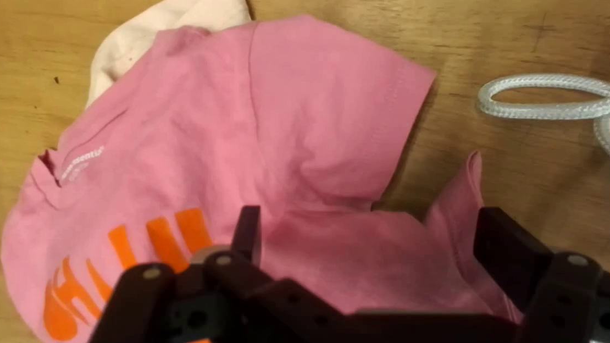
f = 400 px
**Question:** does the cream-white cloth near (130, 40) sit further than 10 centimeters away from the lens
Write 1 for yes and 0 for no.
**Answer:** 1

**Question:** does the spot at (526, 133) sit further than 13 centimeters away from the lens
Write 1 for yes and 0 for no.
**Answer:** 1

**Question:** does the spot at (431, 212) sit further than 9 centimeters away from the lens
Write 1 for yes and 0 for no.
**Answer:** 1

